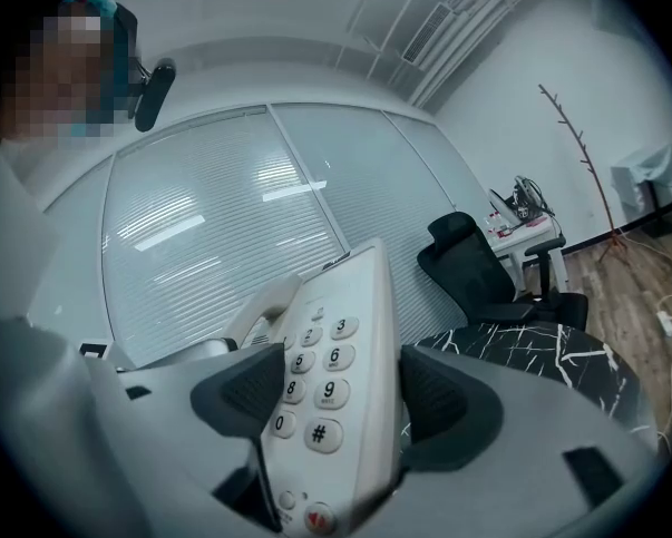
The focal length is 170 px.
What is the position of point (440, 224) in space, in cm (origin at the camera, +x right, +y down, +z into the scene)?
(56.0, -23.9, 79.1)

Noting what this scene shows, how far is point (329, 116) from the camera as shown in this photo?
984mm

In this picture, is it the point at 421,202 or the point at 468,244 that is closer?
the point at 468,244

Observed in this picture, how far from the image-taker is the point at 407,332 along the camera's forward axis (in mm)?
753

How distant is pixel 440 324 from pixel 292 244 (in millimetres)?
886

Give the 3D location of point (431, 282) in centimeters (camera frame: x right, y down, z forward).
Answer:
(54.8, 7.8, 87.8)

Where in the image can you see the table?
(542, 351)

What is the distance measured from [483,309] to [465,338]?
0.13m

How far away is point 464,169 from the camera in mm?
1451

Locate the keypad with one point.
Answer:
[318,384]

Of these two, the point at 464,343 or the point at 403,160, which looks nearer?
the point at 464,343

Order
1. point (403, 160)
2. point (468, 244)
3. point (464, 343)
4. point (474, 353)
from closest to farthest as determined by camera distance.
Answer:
point (474, 353)
point (464, 343)
point (468, 244)
point (403, 160)

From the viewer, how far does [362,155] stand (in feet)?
3.15

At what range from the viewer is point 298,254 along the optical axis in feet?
2.25

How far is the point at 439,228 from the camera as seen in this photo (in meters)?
0.78

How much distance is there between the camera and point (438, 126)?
1626 mm

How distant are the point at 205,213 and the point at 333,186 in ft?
2.04

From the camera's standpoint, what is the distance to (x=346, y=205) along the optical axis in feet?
2.69

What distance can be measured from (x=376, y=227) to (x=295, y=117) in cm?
94.2
